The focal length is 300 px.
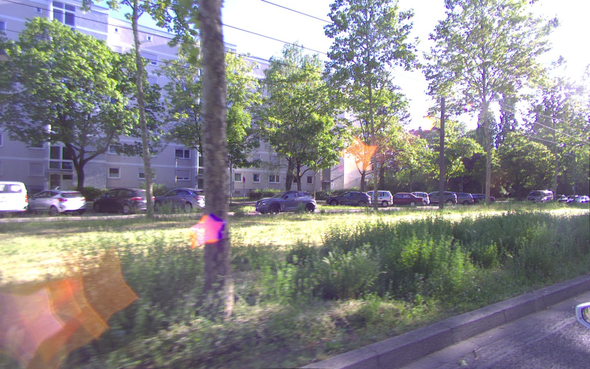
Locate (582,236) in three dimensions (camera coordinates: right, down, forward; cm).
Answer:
(608, 102, 644)

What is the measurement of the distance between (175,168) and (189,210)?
97.4 ft

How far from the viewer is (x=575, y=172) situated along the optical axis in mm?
57766

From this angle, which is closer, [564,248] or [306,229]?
[564,248]

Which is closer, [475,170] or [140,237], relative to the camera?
[140,237]

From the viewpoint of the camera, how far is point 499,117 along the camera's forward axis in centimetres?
6756

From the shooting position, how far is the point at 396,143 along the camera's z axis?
3786cm

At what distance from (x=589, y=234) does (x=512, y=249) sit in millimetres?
2266

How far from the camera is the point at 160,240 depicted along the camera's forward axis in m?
7.37

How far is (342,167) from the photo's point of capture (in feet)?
172

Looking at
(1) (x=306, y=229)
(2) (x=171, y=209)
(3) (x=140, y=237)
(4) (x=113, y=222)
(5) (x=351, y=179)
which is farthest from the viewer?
(5) (x=351, y=179)

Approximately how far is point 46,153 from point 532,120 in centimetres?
5042

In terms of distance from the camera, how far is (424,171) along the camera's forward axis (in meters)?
59.8

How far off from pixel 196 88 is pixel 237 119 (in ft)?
71.8

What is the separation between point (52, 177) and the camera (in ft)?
107

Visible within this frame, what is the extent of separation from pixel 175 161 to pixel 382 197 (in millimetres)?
26178

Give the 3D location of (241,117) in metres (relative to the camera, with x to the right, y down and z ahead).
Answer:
(-4.40, -5.23, 23.96)

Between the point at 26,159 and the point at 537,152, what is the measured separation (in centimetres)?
6859

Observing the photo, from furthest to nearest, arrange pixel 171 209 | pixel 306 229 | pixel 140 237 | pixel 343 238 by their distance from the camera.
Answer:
pixel 171 209
pixel 306 229
pixel 140 237
pixel 343 238

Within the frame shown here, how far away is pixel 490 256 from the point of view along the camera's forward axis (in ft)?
17.1

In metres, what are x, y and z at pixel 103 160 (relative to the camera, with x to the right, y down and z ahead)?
(-21.51, -2.76, 33.63)

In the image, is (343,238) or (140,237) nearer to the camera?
(343,238)

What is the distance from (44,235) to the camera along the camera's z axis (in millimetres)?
7665
